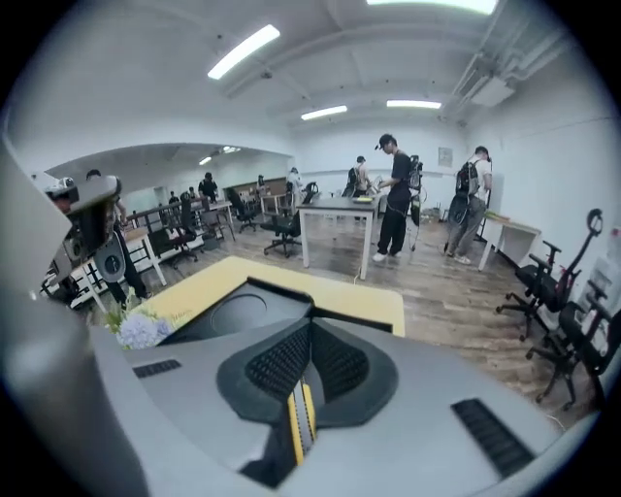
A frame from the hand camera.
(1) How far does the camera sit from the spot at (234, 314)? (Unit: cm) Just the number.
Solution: 19
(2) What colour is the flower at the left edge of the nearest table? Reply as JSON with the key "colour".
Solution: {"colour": "light purple"}
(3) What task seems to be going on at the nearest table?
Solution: The gripper seems to be handling items on the table, such as the flower and the black tray, though the exact task isn't clear.
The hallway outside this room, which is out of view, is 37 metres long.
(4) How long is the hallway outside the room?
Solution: The hallway outside the room is 37 metres long.
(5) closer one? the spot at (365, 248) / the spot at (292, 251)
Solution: spot at (365, 248)
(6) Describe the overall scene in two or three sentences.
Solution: A wide fisheye view shows a bright room with white walls, a wood-look floor and long ceiling lights. Several people, some wearing backpacks, stand at tables around the room, and black office chairs are scattered about. In the foreground, a grey and black gripper is held over a pale yellow tabletop with a black tray and a flower on it.
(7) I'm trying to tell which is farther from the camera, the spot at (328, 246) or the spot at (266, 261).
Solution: spot at (328, 246)
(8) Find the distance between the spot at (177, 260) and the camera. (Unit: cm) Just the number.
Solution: 216
